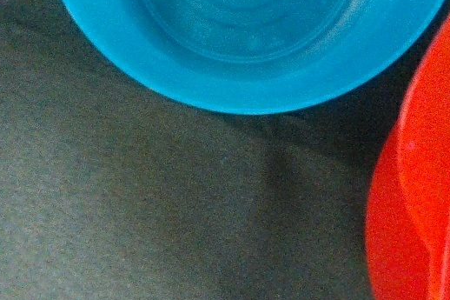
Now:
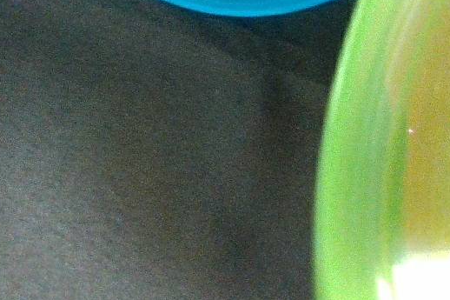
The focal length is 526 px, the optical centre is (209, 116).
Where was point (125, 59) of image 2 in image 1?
[134, 132]
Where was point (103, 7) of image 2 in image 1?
[112, 82]
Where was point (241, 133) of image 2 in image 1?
[246, 202]
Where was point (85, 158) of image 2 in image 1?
[96, 228]
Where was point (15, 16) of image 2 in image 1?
[27, 91]
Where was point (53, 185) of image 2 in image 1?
[65, 254]
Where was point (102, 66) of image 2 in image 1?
[112, 139]
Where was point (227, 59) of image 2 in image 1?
[231, 131]
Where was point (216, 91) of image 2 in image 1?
[222, 162]
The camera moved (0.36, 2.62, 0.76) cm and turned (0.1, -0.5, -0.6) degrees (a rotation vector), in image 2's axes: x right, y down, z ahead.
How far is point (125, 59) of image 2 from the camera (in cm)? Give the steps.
Same point in image 1: (134, 132)
Lens distortion: small
Without the rotation = (134, 132) rotated by (-0.1, 0.5, 0.6) degrees = (139, 132)
Parallax in y = 132 - 59 = 73 px
Pixels from centre = 132 - 116 = 16 px
Depth = (focal length · move down - pixels from centre · move ahead) / parallax = (526 · 2.62 - 16 · 0.76) / 73 = (1378.12 - 12.16) / 73 = 1365.96 / 73 = 18.7 cm
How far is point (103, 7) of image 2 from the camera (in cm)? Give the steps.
Same point in image 1: (112, 82)
Lens distortion: small
Without the rotation = (112, 82) rotated by (-0.1, 0.5, 0.6) degrees = (117, 82)
Parallax in y = 82 - 7 = 75 px
Pixels from centre = 82 - 116 = -34 px
Depth = (focal length · move down - pixels from centre · move ahead) / parallax = (526 · 2.62 - (-34) · 0.76) / 75 = (1378.12 - (-25.84)) / 75 = 1403.96 / 75 = 18.7 cm
